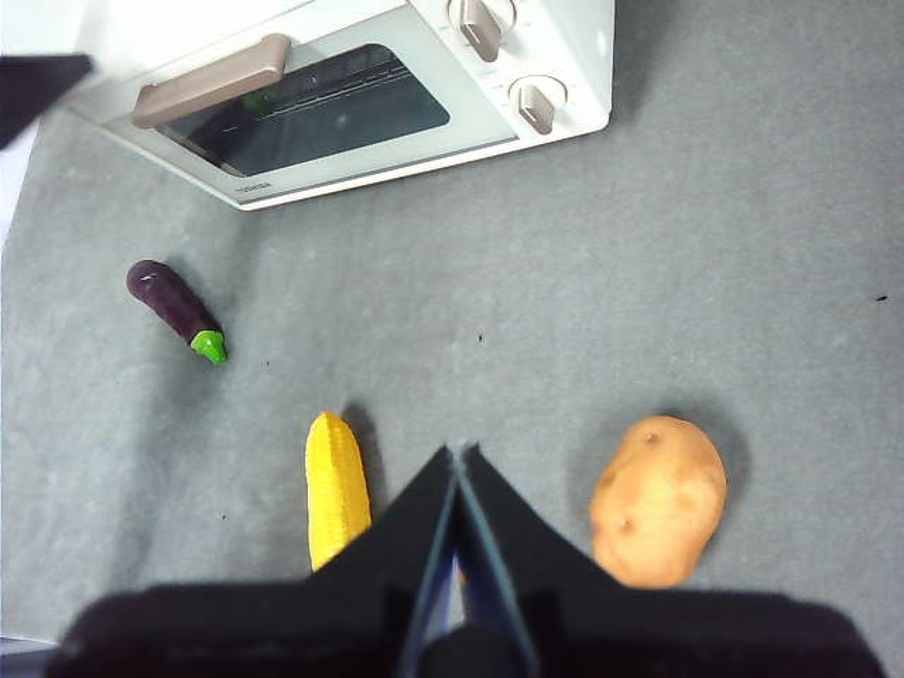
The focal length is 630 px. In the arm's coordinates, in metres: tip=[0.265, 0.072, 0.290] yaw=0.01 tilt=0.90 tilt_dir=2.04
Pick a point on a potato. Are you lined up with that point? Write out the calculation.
Potato: at (657, 502)
Spot straight below the gripper: (682, 552)
Offset right in the image ~ -0.007 m
Offset up in the image ~ 0.024 m
Image right, in the arm's axes = (cos(yaw), sin(yaw)) = (cos(0.01), sin(0.01)) = (1.000, 0.010)
Image up, in the arm's axes = (-sin(yaw), cos(yaw)) = (-0.010, 1.000)
Move = offset right * image right + offset up * image up = -0.007 * (1.000, 0.010) + 0.024 * (-0.010, 1.000) = (-0.007, 0.024) m
Target = tip + move = (0.265, 0.072) + (-0.007, 0.024) = (0.258, 0.096) m
Distance to move = sqrt((-0.007)**2 + 0.024**2) = 0.025 m
Lined up (within 0.02 m)? 0.025 >= 0.02, so no
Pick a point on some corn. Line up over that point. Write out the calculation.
Corn: at (336, 486)
Spot straight below the gripper: (682, 552)
Offset right in the image ~ -0.233 m
Offset up in the image ~ 0.051 m
Image right, in the arm's axes = (cos(yaw), sin(yaw)) = (cos(0.01), sin(0.01)) = (1.000, 0.010)
Image up, in the arm's axes = (-sin(yaw), cos(yaw)) = (-0.010, 1.000)
Move = offset right * image right + offset up * image up = -0.233 * (1.000, 0.010) + 0.051 * (-0.010, 1.000) = (-0.234, 0.049) m
Target = tip + move = (0.265, 0.072) + (-0.234, 0.049) = (0.031, 0.121) m
Distance to move = sqrt((-0.234)**2 + 0.049**2) = 0.239 m
Lined up already (within 0.02 m)? 0.239 >= 0.02, so no
